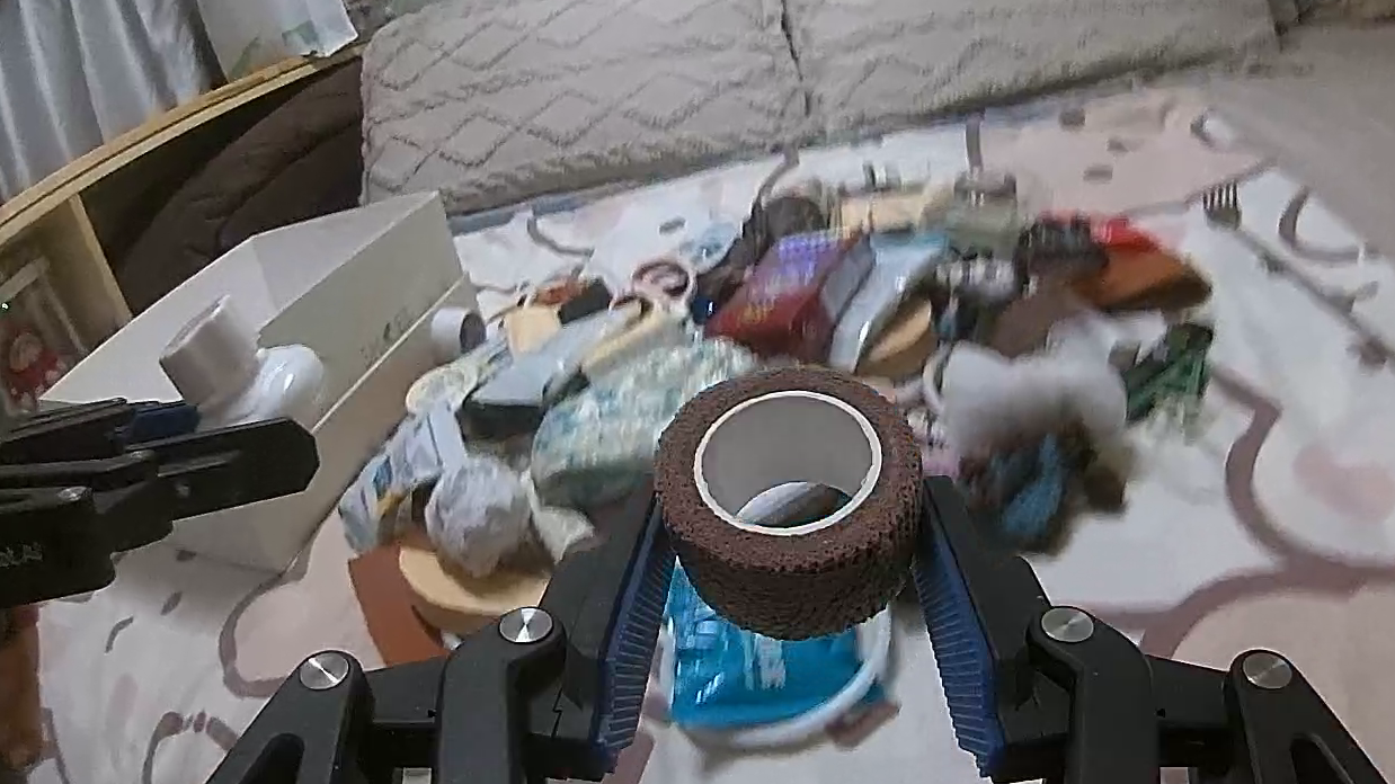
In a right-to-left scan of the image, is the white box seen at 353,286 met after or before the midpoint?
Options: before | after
after

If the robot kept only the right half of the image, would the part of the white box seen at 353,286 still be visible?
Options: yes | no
no

